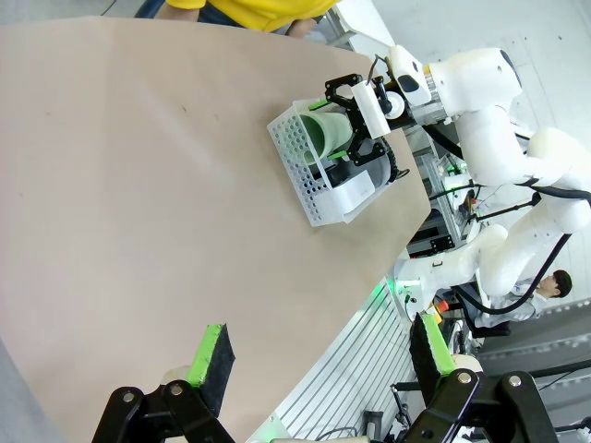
What's the depth of the surface at 410,216 in this frame? (Unit: centimetres)
Answer: Roughly 95.5 cm.
Find the distance between the surface at 79,295 and the camera. (Unit: centimetres)
Answer: Roughly 27.9 cm.
What's the z-distance of the surface at 449,341 from the camera? (Unit: centimetres)
Answer: Roughly 113.1 cm.
Which is the closer of the two, the surface at 383,158 or the surface at 67,147?
Answer: The surface at 67,147.
